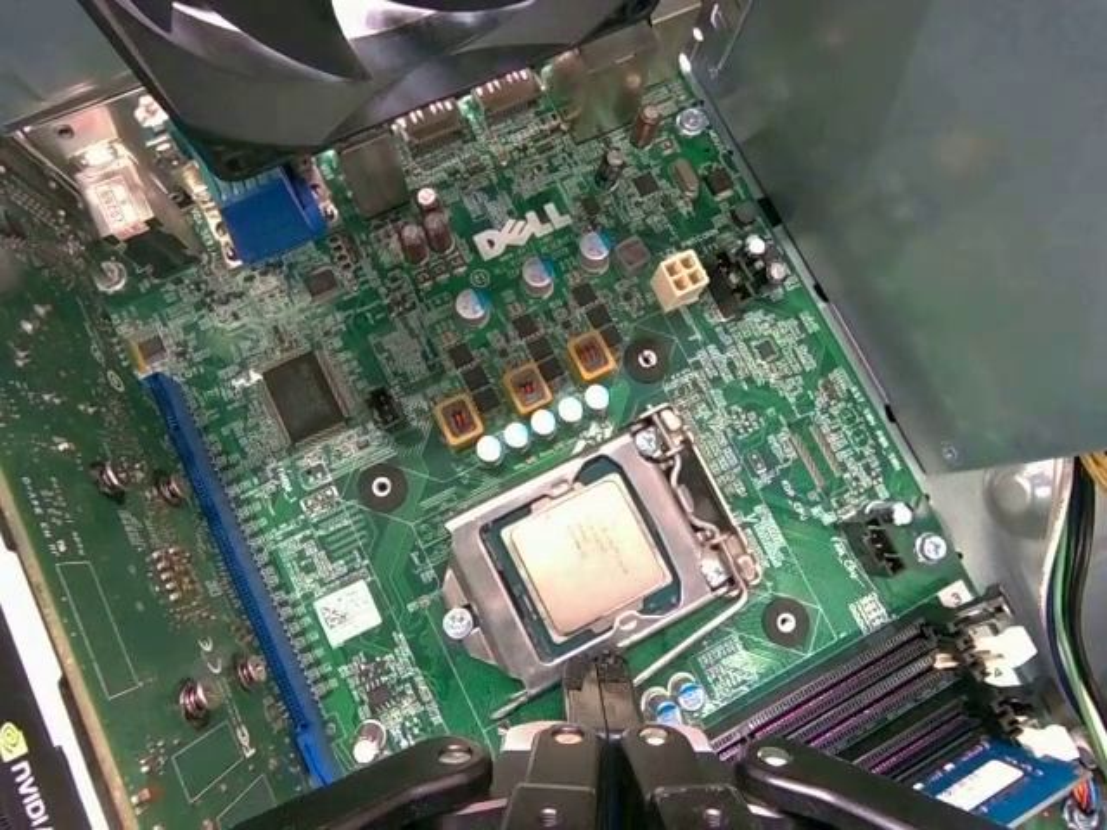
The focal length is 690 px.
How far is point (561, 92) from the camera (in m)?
0.185
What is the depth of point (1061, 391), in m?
0.139
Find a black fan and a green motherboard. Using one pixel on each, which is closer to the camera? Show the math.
Black fan: pixel (267, 82), depth ~ 11.9 cm
Green motherboard: pixel (339, 379), depth ~ 17.6 cm
Depths: 11.9 < 17.6
Answer: black fan
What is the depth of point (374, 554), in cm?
16.9
